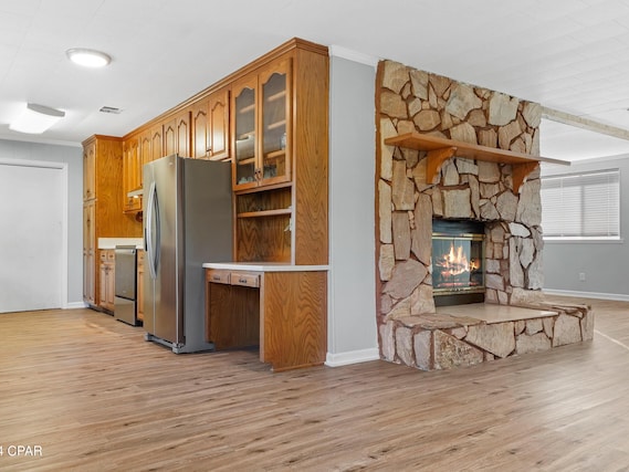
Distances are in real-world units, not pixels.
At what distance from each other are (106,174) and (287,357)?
175 inches

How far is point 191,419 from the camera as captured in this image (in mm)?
2550

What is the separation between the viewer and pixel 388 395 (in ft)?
9.73

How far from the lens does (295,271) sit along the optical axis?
141 inches

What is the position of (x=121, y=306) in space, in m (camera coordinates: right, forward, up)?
(-2.18, 5.88, -0.80)

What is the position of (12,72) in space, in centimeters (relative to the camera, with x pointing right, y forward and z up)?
(-249, 430, 135)

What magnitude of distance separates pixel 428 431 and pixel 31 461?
65.6 inches

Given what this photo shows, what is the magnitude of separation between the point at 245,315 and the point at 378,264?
1.24 metres

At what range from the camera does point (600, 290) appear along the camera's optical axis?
26.8ft

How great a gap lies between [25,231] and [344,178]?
513 centimetres

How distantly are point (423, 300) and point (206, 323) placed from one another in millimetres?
1765

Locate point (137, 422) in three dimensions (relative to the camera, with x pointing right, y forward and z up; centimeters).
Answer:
(-85, 250, -90)

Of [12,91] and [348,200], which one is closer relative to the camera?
[348,200]

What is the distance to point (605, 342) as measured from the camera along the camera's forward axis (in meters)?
4.60

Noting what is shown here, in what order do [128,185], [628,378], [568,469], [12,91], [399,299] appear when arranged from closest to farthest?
1. [568,469]
2. [628,378]
3. [399,299]
4. [12,91]
5. [128,185]

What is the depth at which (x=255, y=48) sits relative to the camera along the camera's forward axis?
3784 mm

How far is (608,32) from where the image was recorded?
347cm

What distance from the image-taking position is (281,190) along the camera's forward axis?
14.1ft

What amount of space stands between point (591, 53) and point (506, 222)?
1614 millimetres

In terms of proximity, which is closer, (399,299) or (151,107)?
(399,299)

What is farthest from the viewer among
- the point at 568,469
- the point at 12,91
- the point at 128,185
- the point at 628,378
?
the point at 128,185

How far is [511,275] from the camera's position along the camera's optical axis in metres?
4.85

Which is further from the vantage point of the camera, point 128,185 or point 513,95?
point 128,185
